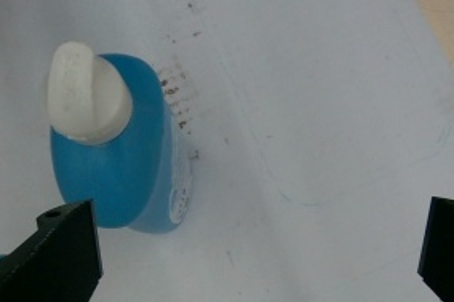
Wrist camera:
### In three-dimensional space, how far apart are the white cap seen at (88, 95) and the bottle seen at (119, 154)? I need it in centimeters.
3.1 cm

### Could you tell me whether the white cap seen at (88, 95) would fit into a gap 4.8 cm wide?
Yes

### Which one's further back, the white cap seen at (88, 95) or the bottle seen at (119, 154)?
The bottle

